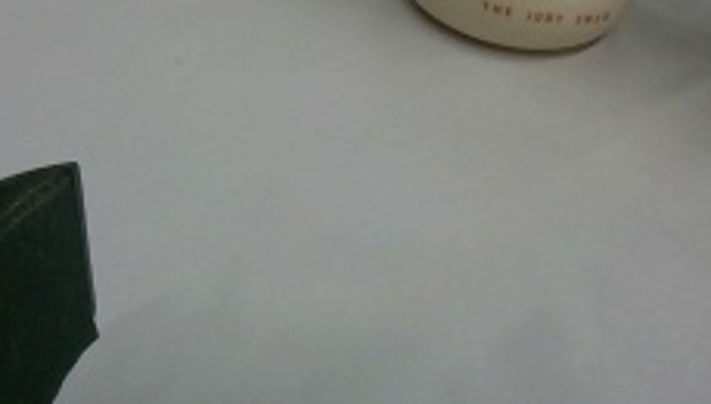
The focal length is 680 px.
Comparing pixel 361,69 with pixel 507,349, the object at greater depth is pixel 361,69.
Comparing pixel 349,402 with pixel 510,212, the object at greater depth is pixel 510,212.
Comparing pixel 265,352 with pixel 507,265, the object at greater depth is pixel 507,265.
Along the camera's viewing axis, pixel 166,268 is 18.3 cm out.
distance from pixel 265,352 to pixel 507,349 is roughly 6.3 cm
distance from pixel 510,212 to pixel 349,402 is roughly 8.3 cm
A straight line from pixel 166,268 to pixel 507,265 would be 9.6 cm long.
